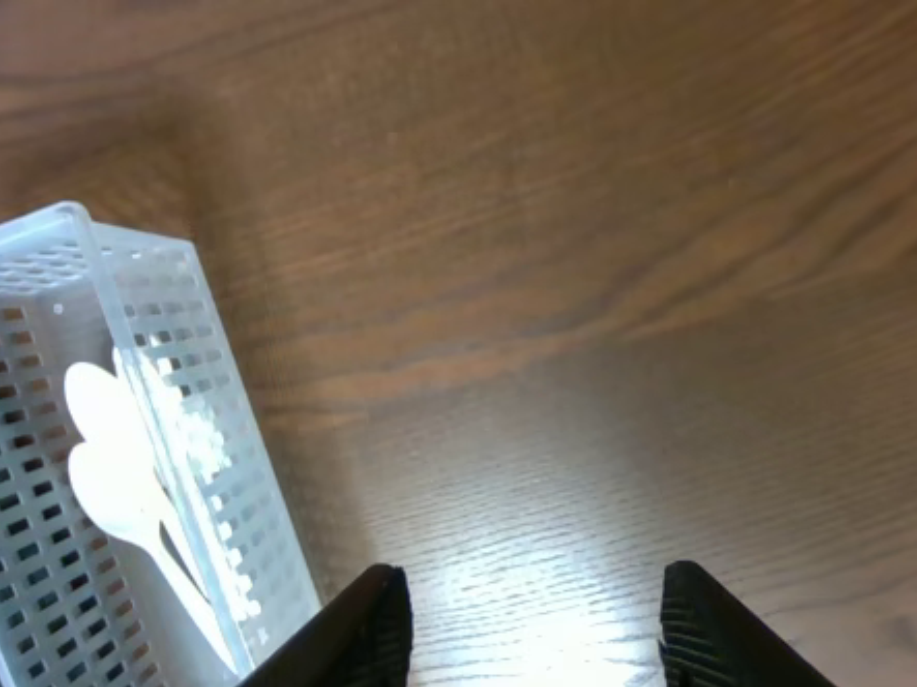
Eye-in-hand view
The side-to-side move that centers the gripper on the white basket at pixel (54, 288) is 258 mm to the left.
The white basket lies ahead of the gripper tips, along the gripper axis, by 275 mm.
